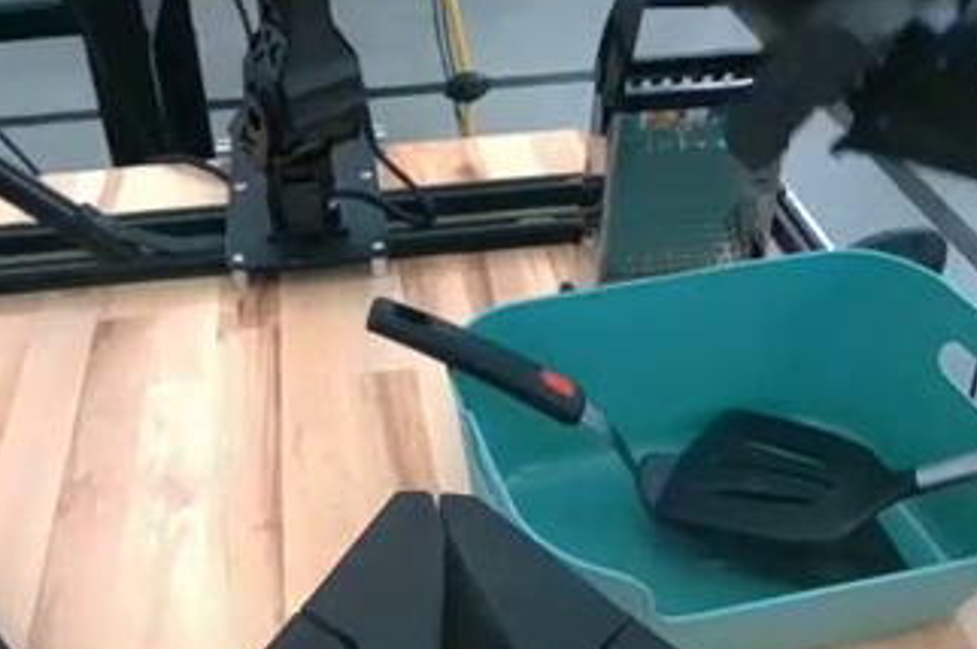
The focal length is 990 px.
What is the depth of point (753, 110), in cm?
29.6
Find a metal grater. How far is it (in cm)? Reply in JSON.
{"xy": [684, 204], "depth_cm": 62.4}
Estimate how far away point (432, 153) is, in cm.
89.6
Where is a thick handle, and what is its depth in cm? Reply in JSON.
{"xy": [414, 329], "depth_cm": 48.4}
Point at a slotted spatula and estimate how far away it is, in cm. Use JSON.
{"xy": [772, 480], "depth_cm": 51.3}
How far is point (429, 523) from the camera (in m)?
0.095
